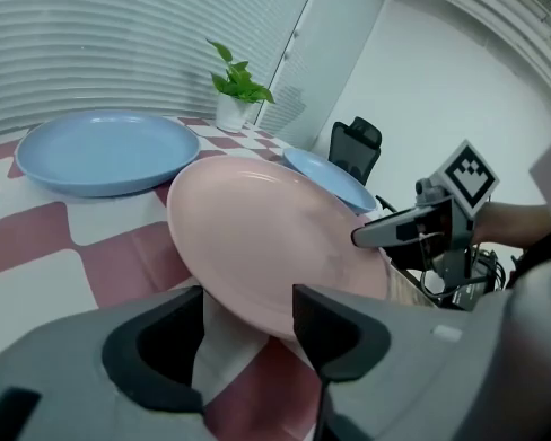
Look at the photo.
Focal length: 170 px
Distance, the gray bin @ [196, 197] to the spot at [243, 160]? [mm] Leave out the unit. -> Not found.
Find the distance between the pink plate @ [271, 239] and the camera. [mm] Leave out the unit. -> 193
From this vantage point, how far off is the spot at [139, 248]? [mm] Leave out the unit. -> 113
I want to know how far the spot at [230, 174] is from the camera. [mm] Leave out the unit. -> 221
